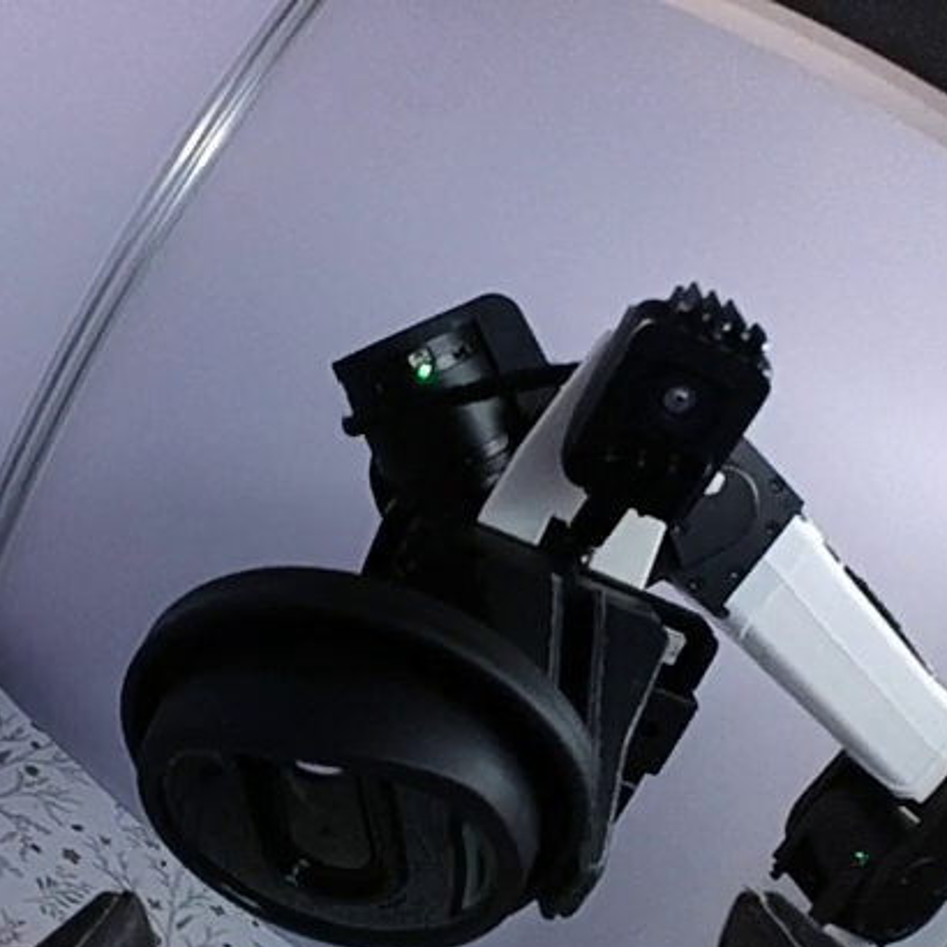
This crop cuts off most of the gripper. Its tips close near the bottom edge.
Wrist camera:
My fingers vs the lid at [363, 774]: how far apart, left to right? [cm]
Left by 1.1cm
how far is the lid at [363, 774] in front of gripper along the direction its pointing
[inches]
0.9in
